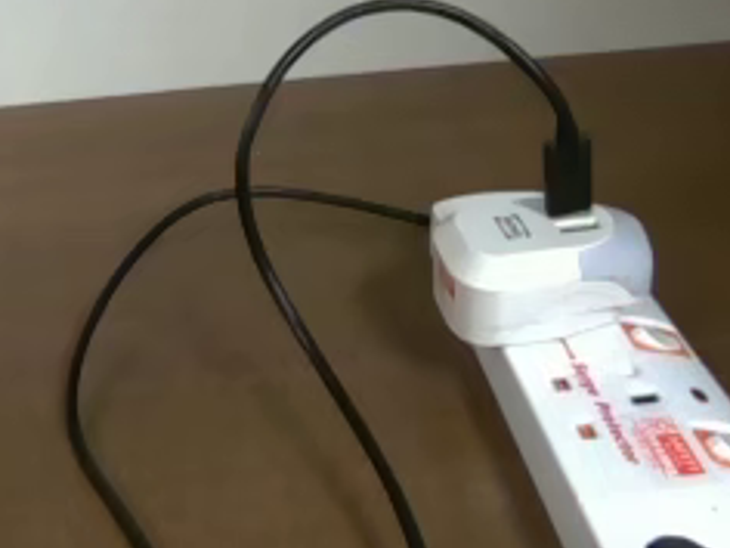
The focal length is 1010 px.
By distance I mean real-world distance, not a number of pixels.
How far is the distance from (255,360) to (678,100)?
0.316m

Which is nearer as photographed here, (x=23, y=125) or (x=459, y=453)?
(x=459, y=453)

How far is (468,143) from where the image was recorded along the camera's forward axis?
1.794ft

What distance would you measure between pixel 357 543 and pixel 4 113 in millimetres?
382

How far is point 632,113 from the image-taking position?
1.895ft

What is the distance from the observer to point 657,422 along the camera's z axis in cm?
33.5

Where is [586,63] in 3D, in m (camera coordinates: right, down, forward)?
(0.129, -0.128, 0.637)

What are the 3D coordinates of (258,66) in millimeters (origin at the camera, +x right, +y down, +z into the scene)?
(-66, -127, 609)

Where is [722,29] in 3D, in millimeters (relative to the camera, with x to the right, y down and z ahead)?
(213, -151, 662)

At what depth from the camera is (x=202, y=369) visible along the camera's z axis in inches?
15.19

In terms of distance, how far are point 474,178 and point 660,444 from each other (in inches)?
8.55

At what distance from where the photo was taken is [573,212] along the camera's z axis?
14.56 inches

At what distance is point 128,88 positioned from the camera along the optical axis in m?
0.597

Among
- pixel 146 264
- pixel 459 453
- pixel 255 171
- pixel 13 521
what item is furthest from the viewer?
pixel 255 171

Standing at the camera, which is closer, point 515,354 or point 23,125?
point 515,354

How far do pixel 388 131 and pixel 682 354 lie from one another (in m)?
0.240

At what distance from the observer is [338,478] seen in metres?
0.343

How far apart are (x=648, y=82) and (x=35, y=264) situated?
36.8 centimetres

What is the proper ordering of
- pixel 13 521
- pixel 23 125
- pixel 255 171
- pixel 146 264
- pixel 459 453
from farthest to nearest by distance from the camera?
pixel 23 125, pixel 255 171, pixel 146 264, pixel 459 453, pixel 13 521

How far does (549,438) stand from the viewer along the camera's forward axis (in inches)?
12.93

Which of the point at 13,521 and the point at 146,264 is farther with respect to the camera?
the point at 146,264

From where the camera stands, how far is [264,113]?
1.875 feet

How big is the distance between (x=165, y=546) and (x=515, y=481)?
4.54 inches
